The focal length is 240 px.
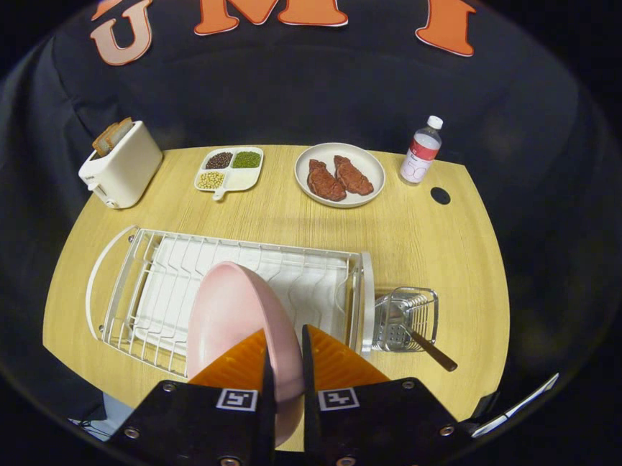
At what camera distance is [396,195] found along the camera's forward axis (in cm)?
48.0

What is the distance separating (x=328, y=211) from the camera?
0.458 m

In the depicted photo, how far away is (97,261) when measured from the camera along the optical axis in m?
0.368

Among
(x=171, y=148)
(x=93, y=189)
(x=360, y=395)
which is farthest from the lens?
(x=171, y=148)

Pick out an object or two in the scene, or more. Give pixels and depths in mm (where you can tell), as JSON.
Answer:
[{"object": "white toaster", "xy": [122, 165], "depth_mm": 374}, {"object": "pink plate", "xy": [231, 310]}, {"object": "small bottle", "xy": [421, 151], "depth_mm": 407}, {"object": "spoon", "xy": [431, 350]}, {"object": "white wire dish rack", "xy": [165, 281]}, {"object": "wooden table", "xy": [410, 238], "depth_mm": 427}]

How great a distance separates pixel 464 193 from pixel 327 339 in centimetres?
56.1

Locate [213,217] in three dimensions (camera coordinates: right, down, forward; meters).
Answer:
(-0.198, -0.037, 0.448)

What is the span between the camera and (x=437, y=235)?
431mm

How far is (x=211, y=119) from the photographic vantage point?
1.847 ft

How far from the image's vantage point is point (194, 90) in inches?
18.23

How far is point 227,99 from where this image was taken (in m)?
0.495

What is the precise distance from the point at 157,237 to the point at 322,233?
1.077 ft

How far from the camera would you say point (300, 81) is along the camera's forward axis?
43.7 cm

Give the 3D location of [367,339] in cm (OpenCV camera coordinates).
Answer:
(6.1, 12.7, 21.9)

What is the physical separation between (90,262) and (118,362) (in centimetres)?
29.0

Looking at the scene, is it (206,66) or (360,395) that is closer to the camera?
(360,395)

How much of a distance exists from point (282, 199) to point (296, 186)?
4.8cm

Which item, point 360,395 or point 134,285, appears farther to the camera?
point 134,285
